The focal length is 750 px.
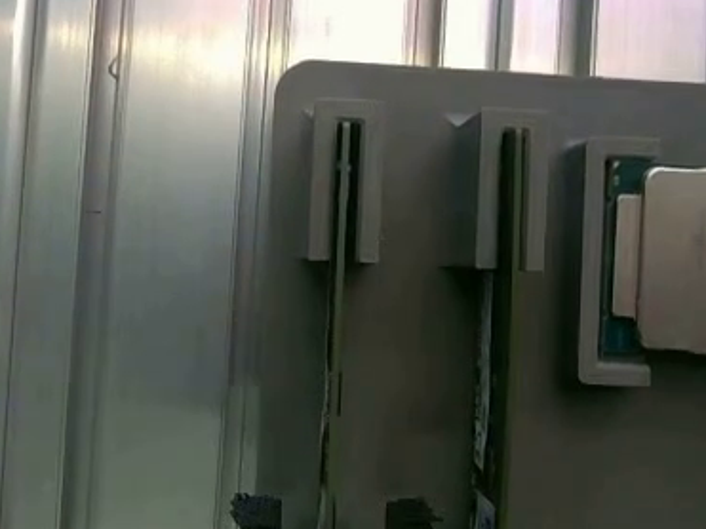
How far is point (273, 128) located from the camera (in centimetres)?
18.5

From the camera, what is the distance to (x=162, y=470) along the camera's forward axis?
0.19 metres

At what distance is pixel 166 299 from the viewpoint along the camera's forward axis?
186mm

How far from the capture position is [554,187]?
0.615 ft

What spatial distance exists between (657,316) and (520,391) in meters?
0.04

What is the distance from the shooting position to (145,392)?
0.19m

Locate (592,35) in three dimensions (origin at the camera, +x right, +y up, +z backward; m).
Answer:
(0.062, 0.060, -0.198)

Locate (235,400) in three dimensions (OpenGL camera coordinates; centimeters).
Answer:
(-3.0, -3.4, -18.8)

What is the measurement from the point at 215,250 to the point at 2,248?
0.176 feet

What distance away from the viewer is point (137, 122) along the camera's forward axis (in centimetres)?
18.5

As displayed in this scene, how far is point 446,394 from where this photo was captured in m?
0.19

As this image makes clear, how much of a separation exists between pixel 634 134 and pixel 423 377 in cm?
8.1

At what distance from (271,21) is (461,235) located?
7.4 centimetres

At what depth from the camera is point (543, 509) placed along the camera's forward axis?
18.9cm

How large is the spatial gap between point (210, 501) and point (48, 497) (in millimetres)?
40

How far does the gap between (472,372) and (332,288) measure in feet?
0.15

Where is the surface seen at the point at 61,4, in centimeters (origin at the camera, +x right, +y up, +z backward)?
(-7.4, 6.6, -18.3)

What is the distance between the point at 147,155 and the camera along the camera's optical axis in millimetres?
186
